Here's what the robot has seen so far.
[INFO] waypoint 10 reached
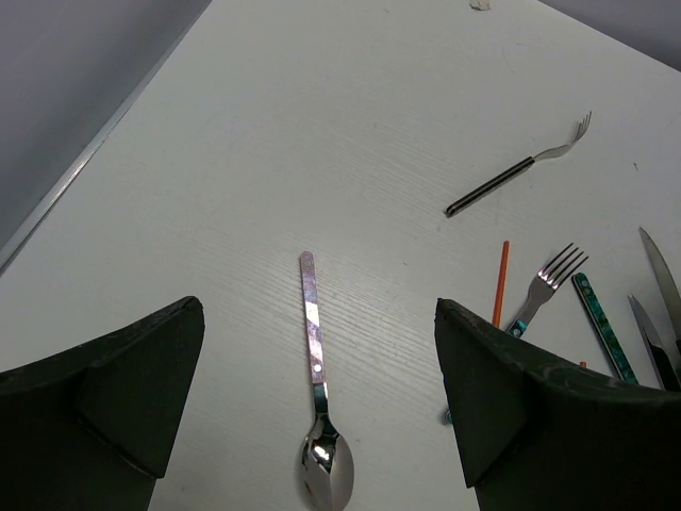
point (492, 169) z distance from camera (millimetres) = 437
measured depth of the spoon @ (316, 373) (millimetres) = 350
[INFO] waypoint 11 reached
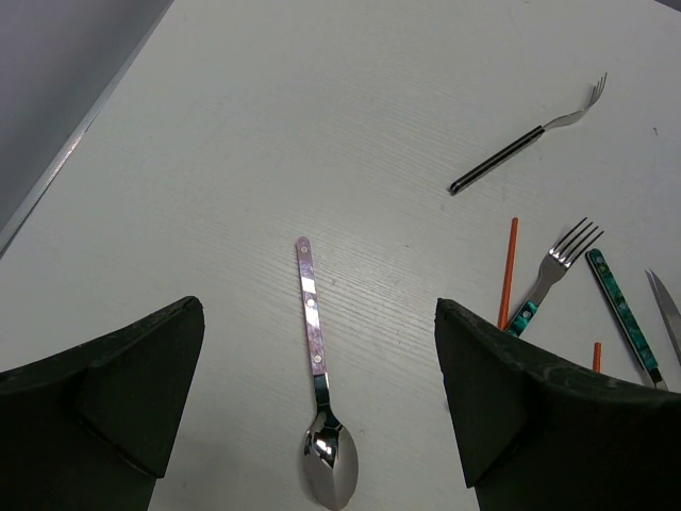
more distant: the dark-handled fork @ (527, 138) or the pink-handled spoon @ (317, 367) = dark-handled fork
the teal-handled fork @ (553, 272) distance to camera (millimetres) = 383
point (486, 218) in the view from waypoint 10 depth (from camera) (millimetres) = 420
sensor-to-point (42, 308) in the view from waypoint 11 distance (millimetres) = 331
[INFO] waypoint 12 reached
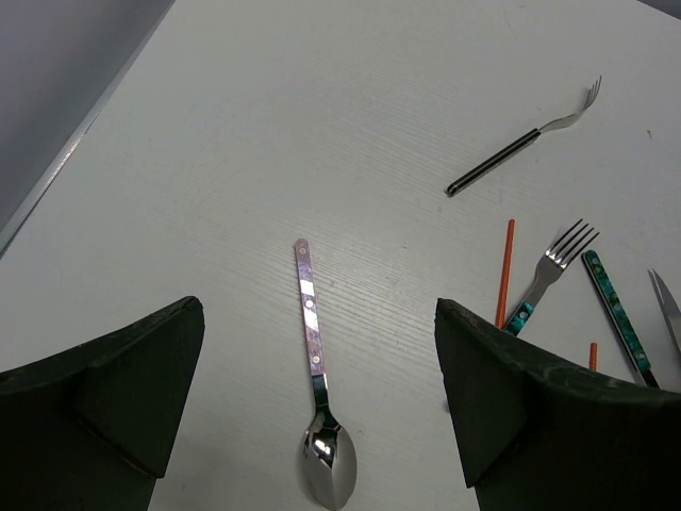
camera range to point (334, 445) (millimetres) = 308
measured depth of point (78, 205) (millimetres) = 354
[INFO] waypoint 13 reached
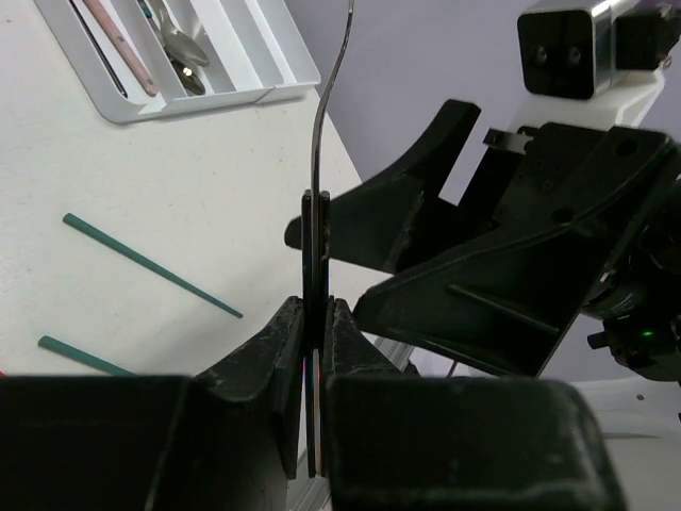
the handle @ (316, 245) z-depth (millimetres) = 132
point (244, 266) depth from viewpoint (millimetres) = 467
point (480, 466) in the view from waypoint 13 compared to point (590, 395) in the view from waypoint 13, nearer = point (480, 466) in the view from waypoint 13
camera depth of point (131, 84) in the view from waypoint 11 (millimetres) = 383
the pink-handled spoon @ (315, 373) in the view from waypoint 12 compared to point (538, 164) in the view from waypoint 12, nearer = pink-handled spoon @ (315, 373) in the view from waypoint 12
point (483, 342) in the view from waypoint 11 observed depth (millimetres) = 100
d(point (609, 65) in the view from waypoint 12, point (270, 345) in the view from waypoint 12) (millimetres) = 468
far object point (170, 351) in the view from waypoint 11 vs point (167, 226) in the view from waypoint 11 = point (167, 226) in the view from waypoint 11
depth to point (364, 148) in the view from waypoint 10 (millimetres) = 423
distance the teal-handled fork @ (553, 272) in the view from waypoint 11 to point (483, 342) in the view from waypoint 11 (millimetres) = 329
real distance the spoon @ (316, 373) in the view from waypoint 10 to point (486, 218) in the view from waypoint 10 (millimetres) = 228
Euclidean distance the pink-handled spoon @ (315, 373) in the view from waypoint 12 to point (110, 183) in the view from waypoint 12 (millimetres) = 241
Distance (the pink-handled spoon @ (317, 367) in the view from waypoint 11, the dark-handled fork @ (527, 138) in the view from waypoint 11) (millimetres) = 295
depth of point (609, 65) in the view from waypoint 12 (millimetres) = 455
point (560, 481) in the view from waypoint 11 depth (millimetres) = 69
